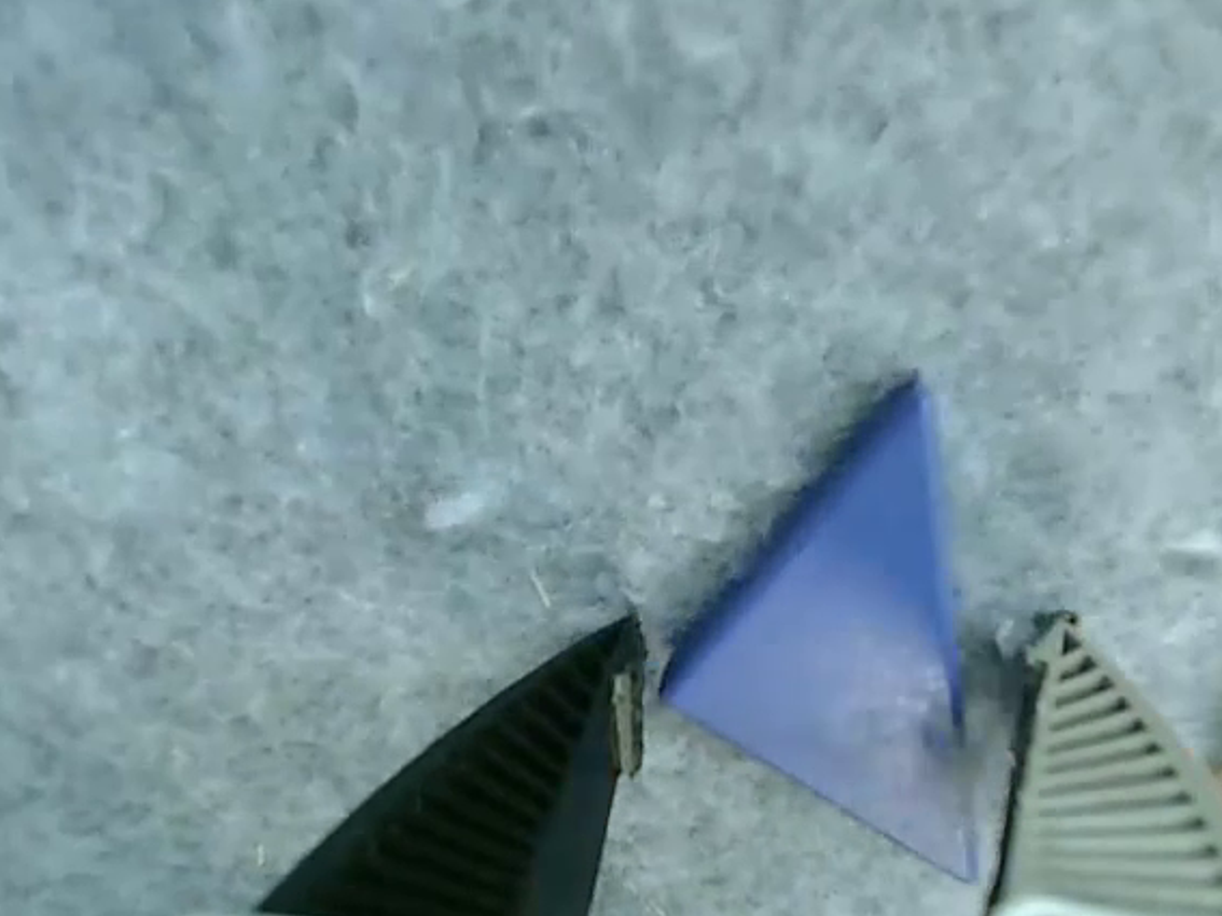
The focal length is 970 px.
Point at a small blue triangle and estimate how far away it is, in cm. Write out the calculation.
Location: (822, 662)
Edges: (673, 656), (954, 628)
Span in pixels = sqrt((954 - 673)**2 + (656 - 628)**2) = 282 px
Real span ~ 3.2 cm
Distance = focal length * real span / span in pixels = 970 * 3.2 / 282 = 11.0 cm
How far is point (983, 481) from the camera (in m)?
0.107
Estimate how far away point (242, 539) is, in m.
0.111
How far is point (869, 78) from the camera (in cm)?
9.0
